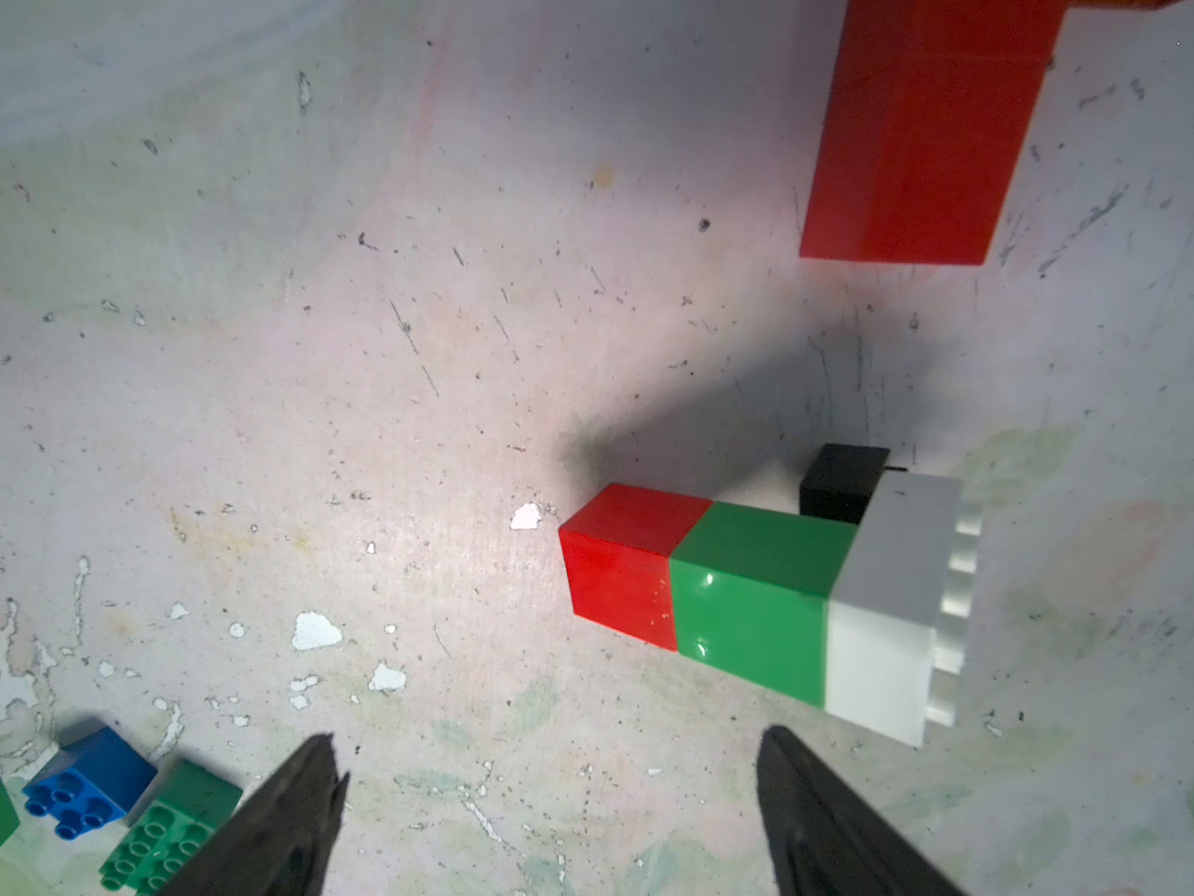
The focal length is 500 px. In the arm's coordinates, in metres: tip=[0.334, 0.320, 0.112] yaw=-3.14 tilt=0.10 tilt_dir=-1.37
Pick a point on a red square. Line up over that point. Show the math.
Red square: pixel (621, 536)
Spot straight below the gripper: (544, 508)
Gap right in the picture: about 0.021 m
Gap up in the picture: about 0.015 m (measured parallel to the ground, though from here the point appears below the landing spot)
Picture right, in the arm's axes = (cos(yaw), sin(yaw)) = (cos(-3.14), sin(-3.14)) = (-1.000, -0.002)
Picture up, in the arm's axes = (-sin(yaw), cos(yaw)) = (0.002, -1.000)
Move = gap right * picture right + gap up * picture up = 0.021 * (-1.000, -0.002) + 0.015 * (0.002, -1.000) = (-0.021, -0.015) m
New position = tip + move = (0.334, 0.320) + (-0.021, -0.015) = (0.313, 0.305) m
Distance to move = sqrt((-0.021)^2 + (-0.015)^2) = 0.026 m
Lined up already (within 0.02 m)? 0.026 >= 0.02, so no
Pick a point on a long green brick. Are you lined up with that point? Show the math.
Long green brick: pixel (193, 807)
Spot straight below the gripper: (544, 508)
Gap right in the picture: about -0.156 m
Gap up in the picture: about -0.135 m
Picture right, in the arm's axes = (cos(yaw), sin(yaw)) = (cos(-3.14), sin(-3.14)) = (-1.000, -0.002)
Picture up, in the arm's axes = (-sin(yaw), cos(yaw)) = (0.002, -1.000)
Move = gap right * picture right + gap up * picture up = -0.156 * (-1.000, -0.002) + (-0.135) * (0.002, -1.000) = (0.156, 0.135) m
New position = tip + move = (0.334, 0.320) + (0.156, 0.135) = (0.490, 0.455) m
Distance to move = sqrt(0.156^2 + 0.135^2) = 0.206 m
Lined up (within 0.02 m)? 0.206 >= 0.02, so no
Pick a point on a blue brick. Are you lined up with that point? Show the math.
Blue brick: pixel (93, 779)
Spot straight below the gripper: (544, 508)
Gap right in the picture: about -0.192 m
Gap up in the picture: about -0.116 m
Picture right, in the arm's axes = (cos(yaw), sin(yaw)) = (cos(-3.14), sin(-3.14)) = (-1.000, -0.002)
Picture up, in the arm's axes = (-sin(yaw), cos(yaw)) = (0.002, -1.000)
Move = gap right * picture right + gap up * picture up = -0.192 * (-1.000, -0.002) + (-0.116) * (0.002, -1.000) = (0.192, 0.116) m
New position = tip + move = (0.334, 0.320) + (0.192, 0.116) = (0.526, 0.436) m
Distance to move = sqrt(0.192^2 + 0.116^2) = 0.224 m
Lined up (within 0.02 m)? 0.224 >= 0.02, so no
